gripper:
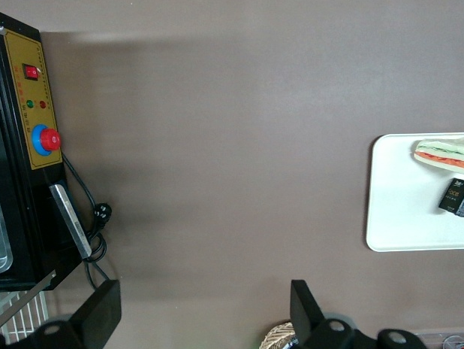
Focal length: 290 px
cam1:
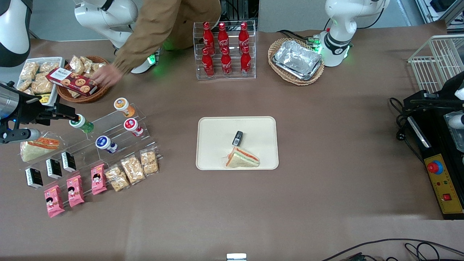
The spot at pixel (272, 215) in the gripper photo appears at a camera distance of 24.6 inches.
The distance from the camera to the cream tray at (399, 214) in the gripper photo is 24.4 inches.
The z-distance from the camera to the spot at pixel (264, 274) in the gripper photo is 25.7 inches.
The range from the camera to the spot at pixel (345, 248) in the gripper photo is 25.2 inches.
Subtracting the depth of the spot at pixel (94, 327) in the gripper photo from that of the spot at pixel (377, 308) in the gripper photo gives 22.0 inches.
